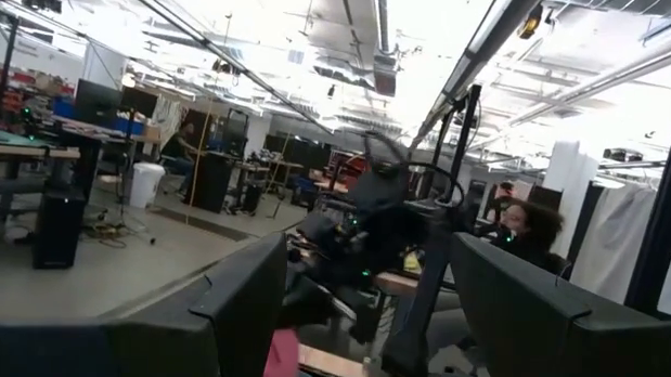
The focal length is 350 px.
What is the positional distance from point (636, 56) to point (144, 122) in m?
5.886

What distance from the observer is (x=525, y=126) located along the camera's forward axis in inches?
192.49

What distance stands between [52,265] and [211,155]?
3.054m

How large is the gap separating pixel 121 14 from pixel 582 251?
6.572m

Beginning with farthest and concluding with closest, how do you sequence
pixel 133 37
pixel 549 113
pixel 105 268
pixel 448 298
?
pixel 133 37, pixel 549 113, pixel 105 268, pixel 448 298

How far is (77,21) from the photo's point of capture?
189.45 inches

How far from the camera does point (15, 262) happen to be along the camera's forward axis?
277.2cm

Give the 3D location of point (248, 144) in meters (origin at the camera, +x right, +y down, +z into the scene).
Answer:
(-1.449, -0.735, 5.907)

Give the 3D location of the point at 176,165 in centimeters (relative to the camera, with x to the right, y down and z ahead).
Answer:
(-255.3, -37.4, 565.6)

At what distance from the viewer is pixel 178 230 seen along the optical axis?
4553 mm

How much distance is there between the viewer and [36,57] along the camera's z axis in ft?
15.133

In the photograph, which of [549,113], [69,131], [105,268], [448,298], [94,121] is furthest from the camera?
[549,113]

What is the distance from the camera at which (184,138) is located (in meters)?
5.631

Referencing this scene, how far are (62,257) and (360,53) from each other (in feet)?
14.018

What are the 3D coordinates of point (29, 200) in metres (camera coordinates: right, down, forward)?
(-2.853, 0.116, 3.293)

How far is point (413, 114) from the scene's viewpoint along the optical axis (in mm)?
5516

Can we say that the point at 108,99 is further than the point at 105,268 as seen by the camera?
Yes

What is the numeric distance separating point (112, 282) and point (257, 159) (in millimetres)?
3353

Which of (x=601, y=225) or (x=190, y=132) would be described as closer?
(x=601, y=225)

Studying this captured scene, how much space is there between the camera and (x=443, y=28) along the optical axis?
3.571 metres

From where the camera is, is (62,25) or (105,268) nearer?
(105,268)

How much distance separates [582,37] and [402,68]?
211.6cm

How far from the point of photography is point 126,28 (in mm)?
5189
